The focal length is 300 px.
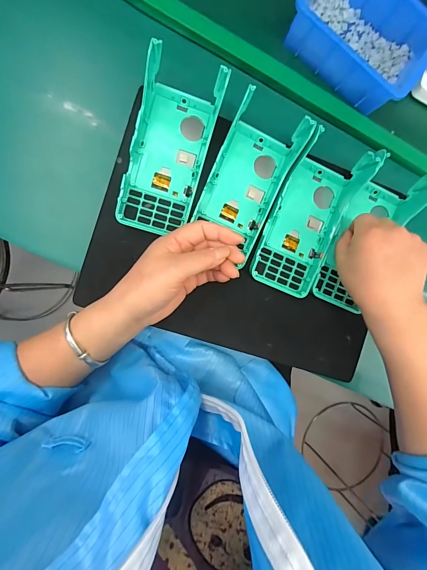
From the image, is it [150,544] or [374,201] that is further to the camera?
[374,201]

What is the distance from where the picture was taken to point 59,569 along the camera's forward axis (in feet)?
0.479

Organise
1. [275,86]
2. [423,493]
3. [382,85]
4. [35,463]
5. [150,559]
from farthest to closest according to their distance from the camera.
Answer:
[275,86], [382,85], [423,493], [35,463], [150,559]

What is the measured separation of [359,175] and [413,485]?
307 millimetres

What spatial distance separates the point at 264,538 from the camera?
15.0 cm

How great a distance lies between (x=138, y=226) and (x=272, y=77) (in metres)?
0.233

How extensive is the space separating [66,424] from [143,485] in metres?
0.129

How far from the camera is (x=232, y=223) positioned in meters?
0.343

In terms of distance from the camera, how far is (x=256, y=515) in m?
0.159

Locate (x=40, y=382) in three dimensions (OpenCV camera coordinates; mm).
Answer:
(-159, 90, 277)

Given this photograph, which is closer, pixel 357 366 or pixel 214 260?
pixel 214 260

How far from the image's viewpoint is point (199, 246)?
0.304m

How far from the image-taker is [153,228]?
33.0 cm

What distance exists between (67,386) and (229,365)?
0.637 ft

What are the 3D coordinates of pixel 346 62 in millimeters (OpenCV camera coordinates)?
(139, -233, 316)

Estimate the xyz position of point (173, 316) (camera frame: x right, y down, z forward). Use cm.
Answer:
(-4.3, 3.3, 32.1)

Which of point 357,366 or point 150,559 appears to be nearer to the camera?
point 150,559

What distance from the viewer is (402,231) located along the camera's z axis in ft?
0.943

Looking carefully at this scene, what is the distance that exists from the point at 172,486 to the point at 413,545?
22.3 cm

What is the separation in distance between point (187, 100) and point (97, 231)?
0.563 ft

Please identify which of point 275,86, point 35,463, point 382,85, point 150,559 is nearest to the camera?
point 150,559

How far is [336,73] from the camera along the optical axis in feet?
1.096

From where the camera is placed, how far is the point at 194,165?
1.094 ft
